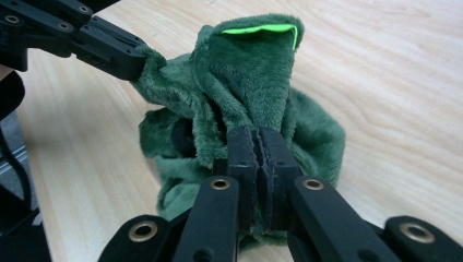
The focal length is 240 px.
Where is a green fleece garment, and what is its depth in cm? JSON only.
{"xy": [224, 82], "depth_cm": 14.1}
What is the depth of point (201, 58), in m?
0.143
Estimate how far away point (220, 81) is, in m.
0.140
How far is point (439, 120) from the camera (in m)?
0.179
